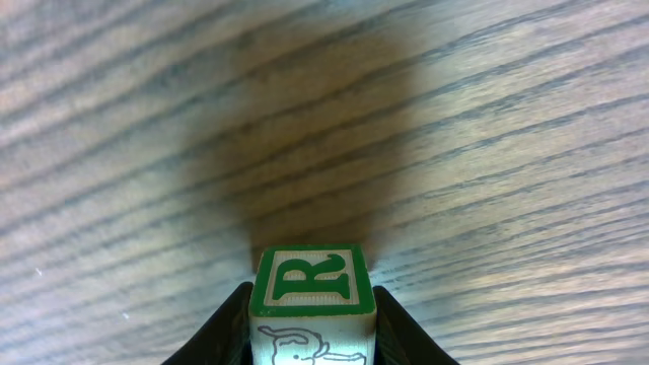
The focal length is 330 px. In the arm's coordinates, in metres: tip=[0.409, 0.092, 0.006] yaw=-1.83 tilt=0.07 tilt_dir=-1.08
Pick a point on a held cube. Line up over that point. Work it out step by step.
Held cube: pixel (308, 289)
Spot straight below the gripper: (320, 301)
Gap right in the picture ≈ -0.004 m
Gap up in the picture ≈ 0.014 m
Picture right, in the arm's axes = (cos(yaw), sin(yaw)) = (cos(-1.83), sin(-1.83)) = (-0.256, -0.967)
Picture up, in the arm's axes = (-sin(yaw), cos(yaw)) = (0.967, -0.256)
Move = gap right × picture right + gap up × picture up = -0.004 × (-0.256, -0.967) + 0.014 × (0.967, -0.256) = (0.015, 0.000) m
Goal = tip + move = (0.409, 0.092) + (0.015, 0.000) = (0.424, 0.092) m
Distance to move = √(0.015² + 0.000²) = 0.015 m
Already lined up (within 0.02 m)? 0.015 < 0.02, so yes
